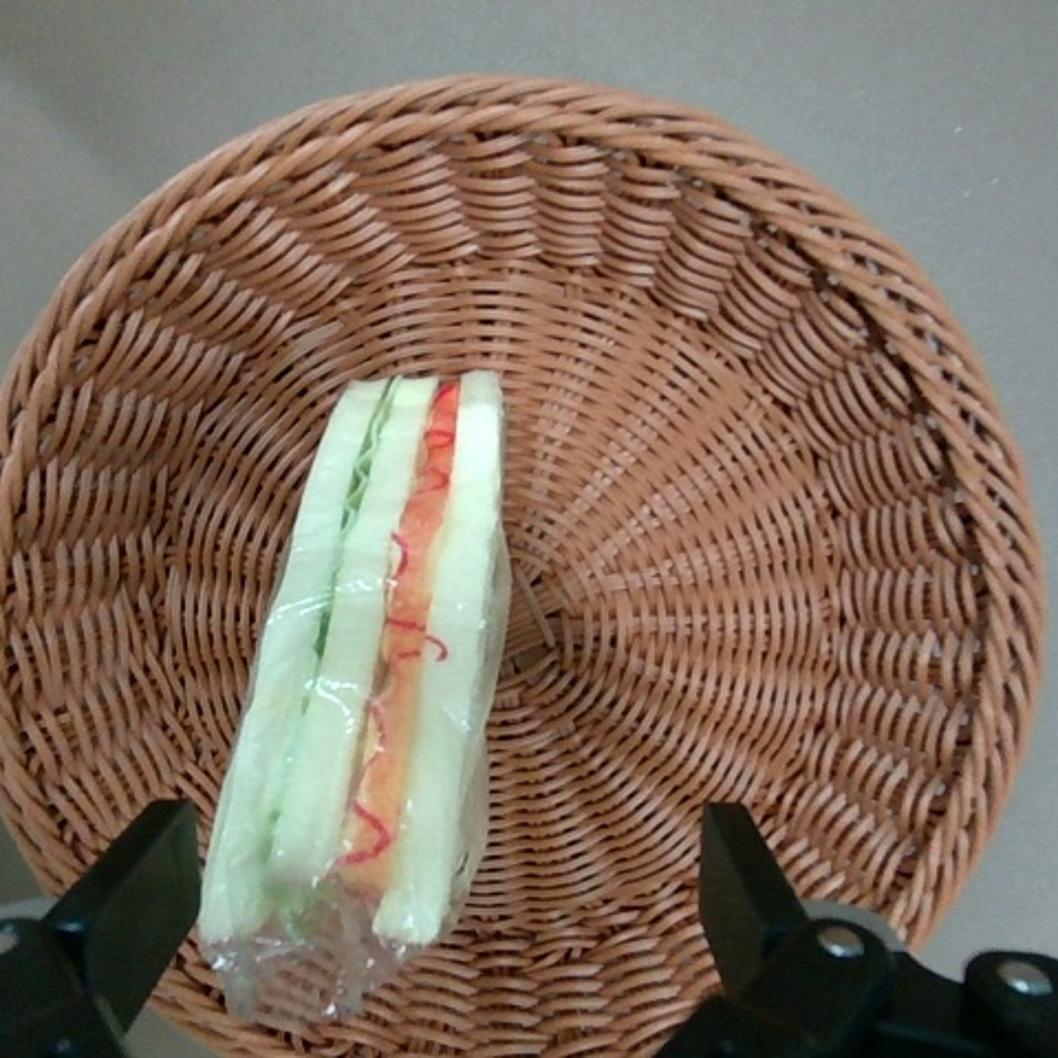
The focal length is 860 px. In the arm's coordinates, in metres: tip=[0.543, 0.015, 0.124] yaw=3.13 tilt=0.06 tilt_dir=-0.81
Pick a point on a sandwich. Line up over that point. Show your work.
Sandwich: at (380, 660)
Where the gripper would land: (464, 779)
Error right in the image ≈ -0.019 m
Error up in the image ≈ 0.023 m
Image right, in the arm's axes = (cos(yaw), sin(yaw)) = (cos(3.13), sin(3.13)) = (-1.000, 0.012)
Image up, in the arm's axes = (-sin(yaw), cos(yaw)) = (-0.012, -1.000)
Move = error right × image right + error up × image up = -0.019 × (-1.000, 0.012) + 0.023 × (-0.012, -1.000) = (0.019, -0.023) m
Goal = tip + move = (0.543, 0.015) + (0.019, -0.023) = (0.562, -0.008) m
Distance to move = √(0.019² + (-0.023)²) = 0.030 m
Lined up before the move (within 0.02 m)? 0.030 ≥ 0.02, so no
